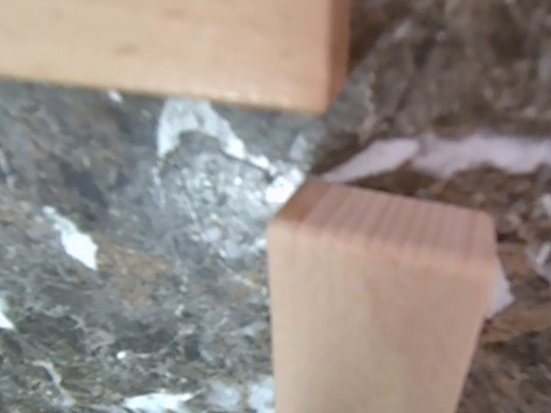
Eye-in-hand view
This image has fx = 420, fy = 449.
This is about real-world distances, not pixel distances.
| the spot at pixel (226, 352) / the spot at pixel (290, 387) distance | 0.027 m. |
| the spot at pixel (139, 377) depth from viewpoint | 0.103 m. |
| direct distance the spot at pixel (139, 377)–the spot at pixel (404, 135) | 0.082 m. |
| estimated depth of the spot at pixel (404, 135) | 0.059 m. |
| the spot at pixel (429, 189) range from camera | 0.061 m. |
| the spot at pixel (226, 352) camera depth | 0.090 m. |
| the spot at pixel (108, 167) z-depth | 0.078 m. |
